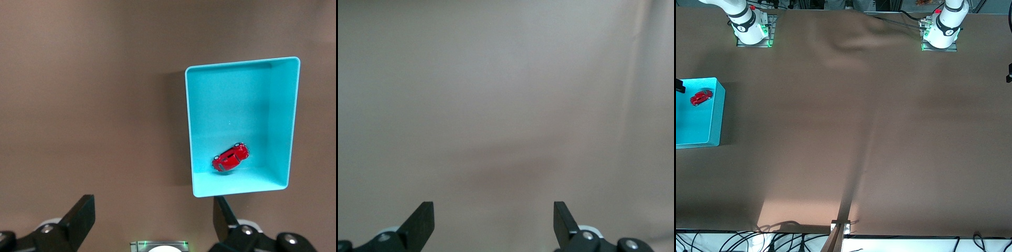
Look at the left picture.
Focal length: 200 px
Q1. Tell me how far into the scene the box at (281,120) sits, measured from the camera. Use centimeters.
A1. Depth: 51.0 centimeters.

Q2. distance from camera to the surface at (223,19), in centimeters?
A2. That's 48.4 centimeters.

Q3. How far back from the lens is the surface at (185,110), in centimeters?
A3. It's about 54.7 centimeters away.

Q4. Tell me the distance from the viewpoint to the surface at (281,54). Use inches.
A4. Around 20.1 inches.

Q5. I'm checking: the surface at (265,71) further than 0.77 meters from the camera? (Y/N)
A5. N.

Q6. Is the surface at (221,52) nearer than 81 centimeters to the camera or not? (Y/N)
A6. Y.

